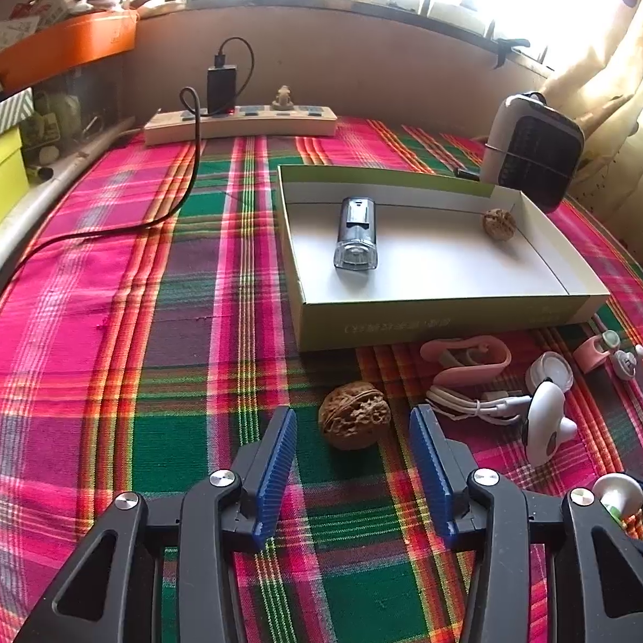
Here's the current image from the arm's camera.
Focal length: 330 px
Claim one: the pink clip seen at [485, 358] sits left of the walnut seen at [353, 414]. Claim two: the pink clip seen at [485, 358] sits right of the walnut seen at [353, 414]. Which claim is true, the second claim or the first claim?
The second claim
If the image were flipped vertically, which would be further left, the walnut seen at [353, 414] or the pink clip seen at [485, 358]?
The walnut
